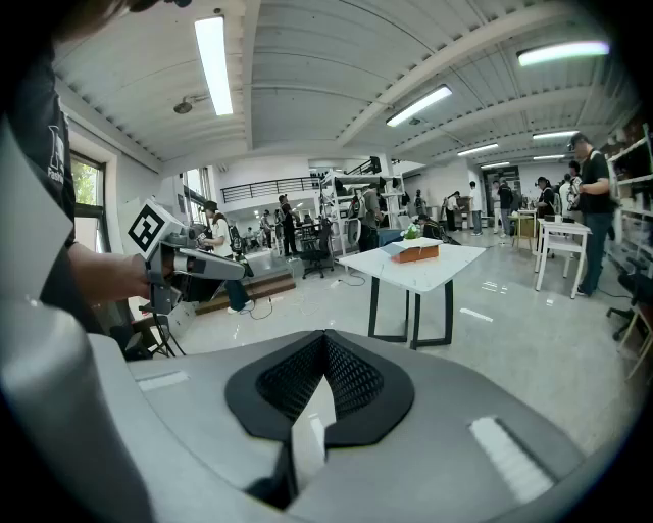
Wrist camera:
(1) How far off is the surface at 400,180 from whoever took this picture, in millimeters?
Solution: 3410 millimeters.
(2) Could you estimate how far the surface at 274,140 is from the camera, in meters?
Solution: 2.610 meters.
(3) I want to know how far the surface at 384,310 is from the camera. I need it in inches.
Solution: 62.3 inches.
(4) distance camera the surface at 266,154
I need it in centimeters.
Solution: 272.2 centimeters.
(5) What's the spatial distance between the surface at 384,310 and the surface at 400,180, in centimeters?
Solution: 331.0 centimeters.
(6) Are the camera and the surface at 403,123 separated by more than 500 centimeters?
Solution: No.
